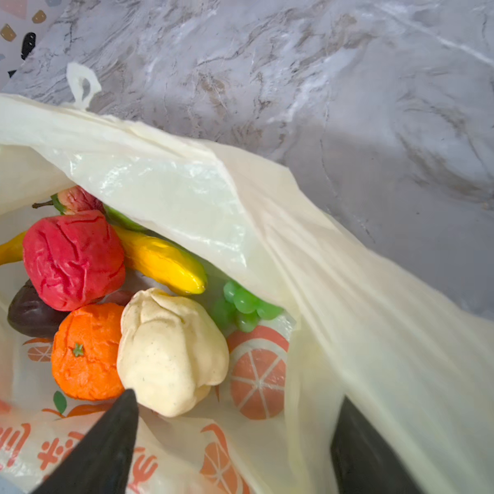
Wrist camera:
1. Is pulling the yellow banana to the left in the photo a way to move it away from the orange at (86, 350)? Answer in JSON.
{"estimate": "no"}
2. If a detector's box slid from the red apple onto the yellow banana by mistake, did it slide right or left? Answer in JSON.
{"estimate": "right"}
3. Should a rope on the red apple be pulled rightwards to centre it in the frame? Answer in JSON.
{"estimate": "yes"}
